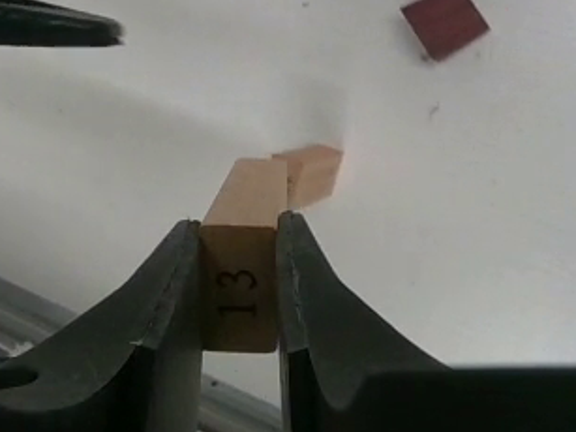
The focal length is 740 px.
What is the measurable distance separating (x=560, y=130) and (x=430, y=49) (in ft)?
0.244

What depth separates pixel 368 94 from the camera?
38.2 cm

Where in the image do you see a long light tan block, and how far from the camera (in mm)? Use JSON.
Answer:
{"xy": [239, 278], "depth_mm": 136}

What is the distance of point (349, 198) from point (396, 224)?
28 mm

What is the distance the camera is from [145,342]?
85 millimetres

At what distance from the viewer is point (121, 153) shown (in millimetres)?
432

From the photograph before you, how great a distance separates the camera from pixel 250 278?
0.446ft

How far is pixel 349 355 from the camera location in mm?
81

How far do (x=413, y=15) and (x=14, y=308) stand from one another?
307 millimetres

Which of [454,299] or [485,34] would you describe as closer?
[485,34]

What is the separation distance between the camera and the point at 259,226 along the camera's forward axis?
0.446 feet

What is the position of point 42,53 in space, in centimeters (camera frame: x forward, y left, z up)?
(43.9, 15.0, 9.9)

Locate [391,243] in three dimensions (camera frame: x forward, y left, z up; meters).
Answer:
(0.390, -0.053, -0.013)

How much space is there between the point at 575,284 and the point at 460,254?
5.5cm

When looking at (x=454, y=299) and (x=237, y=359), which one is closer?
(x=454, y=299)

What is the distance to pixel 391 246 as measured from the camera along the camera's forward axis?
0.390 meters

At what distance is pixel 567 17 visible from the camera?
0.347 meters

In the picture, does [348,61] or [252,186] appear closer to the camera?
[252,186]

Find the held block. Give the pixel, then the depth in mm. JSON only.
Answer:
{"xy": [312, 173], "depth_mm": 360}
